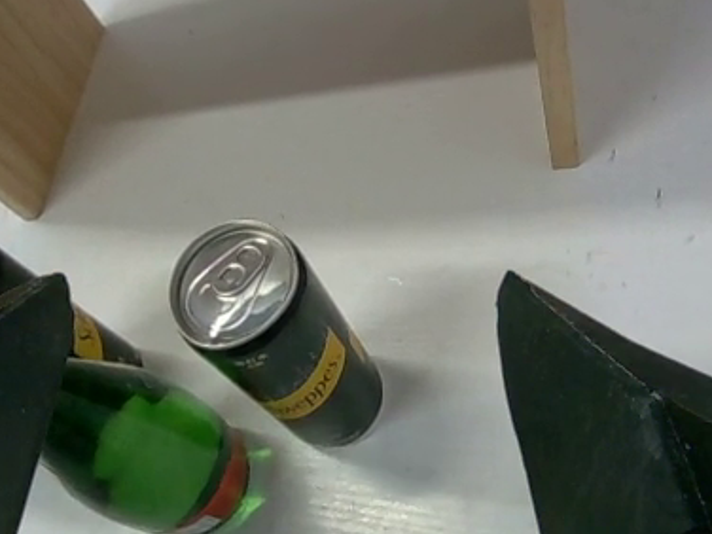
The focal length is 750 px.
(1) How far is the dark can located at 273,332 in front of your fingers, counting only the direction they point? Use cm. Round it. Format: JSON
Solution: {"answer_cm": 6}
